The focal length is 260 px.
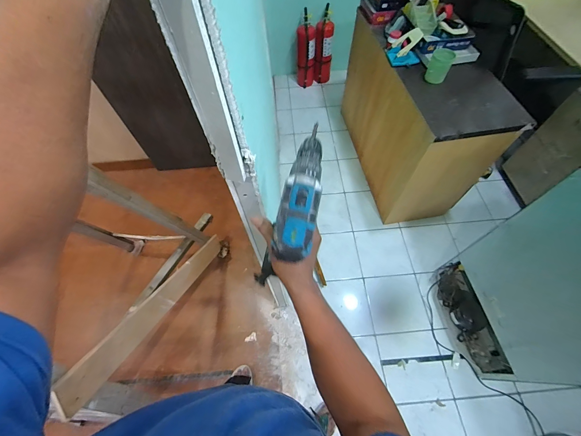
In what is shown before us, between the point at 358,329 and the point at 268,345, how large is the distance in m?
0.51

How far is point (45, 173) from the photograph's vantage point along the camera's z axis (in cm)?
19.7

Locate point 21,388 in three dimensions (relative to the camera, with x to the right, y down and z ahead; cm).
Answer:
(-19.0, 12.0, 18.6)

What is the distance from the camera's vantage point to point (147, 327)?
34.76 inches

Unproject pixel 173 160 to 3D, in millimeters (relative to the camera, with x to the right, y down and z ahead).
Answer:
(-834, -409, 1879)

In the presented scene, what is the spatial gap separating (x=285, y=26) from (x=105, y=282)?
248.3 centimetres

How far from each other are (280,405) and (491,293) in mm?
1144

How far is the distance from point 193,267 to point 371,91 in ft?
4.61

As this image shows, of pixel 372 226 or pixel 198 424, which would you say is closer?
pixel 198 424

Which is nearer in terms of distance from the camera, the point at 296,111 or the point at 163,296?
the point at 163,296

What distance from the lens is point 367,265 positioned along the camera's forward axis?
1.59 m

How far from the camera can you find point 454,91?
1.18 metres

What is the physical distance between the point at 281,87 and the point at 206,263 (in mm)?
1892

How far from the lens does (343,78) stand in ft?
7.75

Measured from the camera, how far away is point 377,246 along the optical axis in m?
1.63

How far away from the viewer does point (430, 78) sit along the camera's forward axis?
1205 mm

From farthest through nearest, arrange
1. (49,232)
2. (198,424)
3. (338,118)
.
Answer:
(338,118), (198,424), (49,232)

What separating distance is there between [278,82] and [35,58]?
262.0 cm

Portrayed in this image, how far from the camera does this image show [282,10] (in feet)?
7.57

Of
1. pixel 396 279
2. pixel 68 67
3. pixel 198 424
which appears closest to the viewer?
pixel 68 67

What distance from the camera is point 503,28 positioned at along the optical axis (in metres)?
1.14

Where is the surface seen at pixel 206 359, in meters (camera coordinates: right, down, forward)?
(-0.427, 0.720, 1.340)

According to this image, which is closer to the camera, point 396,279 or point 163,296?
point 163,296
